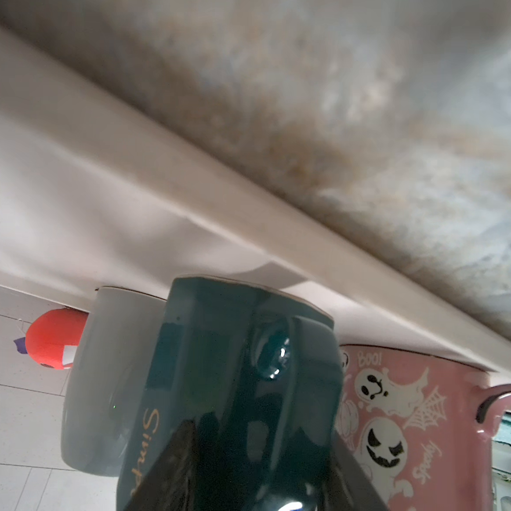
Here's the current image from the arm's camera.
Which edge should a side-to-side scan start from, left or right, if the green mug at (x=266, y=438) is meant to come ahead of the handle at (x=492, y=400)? left
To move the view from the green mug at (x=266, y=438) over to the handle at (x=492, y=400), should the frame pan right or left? right
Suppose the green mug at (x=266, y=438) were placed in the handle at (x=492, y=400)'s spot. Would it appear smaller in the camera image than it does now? yes
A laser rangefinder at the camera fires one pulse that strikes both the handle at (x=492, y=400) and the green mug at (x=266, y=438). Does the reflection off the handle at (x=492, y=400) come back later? yes
